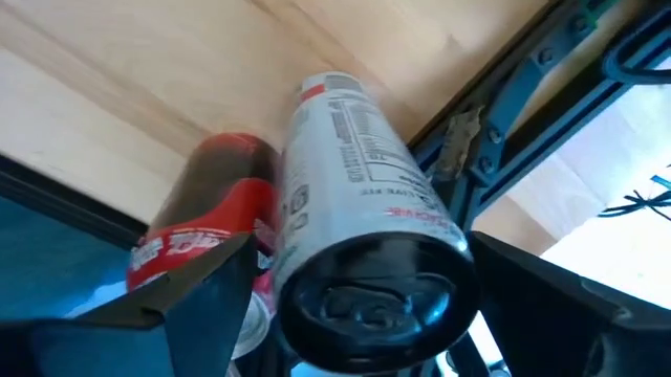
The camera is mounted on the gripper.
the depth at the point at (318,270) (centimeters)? about 8.2 centimeters
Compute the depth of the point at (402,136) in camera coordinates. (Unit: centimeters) about 23.6 centimeters
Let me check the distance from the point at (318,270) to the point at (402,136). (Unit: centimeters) about 17.1 centimeters
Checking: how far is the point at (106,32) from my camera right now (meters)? about 0.185 meters
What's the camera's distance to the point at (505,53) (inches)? about 8.2 inches
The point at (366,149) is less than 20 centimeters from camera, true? yes
